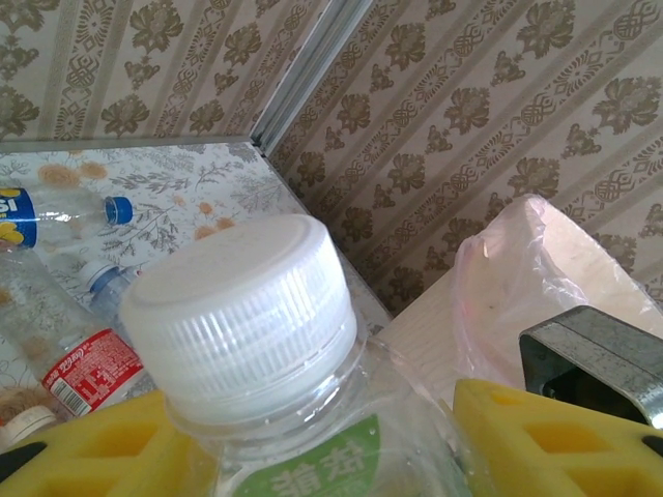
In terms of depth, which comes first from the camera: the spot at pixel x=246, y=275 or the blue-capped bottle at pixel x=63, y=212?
the spot at pixel x=246, y=275
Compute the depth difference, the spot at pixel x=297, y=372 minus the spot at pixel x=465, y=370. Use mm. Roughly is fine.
-300 mm
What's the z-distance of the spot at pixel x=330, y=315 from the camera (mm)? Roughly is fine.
68 mm
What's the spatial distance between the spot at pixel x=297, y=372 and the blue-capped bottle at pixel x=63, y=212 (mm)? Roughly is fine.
414 mm
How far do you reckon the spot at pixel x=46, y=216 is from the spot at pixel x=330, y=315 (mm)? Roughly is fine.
401 mm
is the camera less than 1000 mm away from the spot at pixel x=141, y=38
yes
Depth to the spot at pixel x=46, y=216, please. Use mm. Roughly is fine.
367 mm
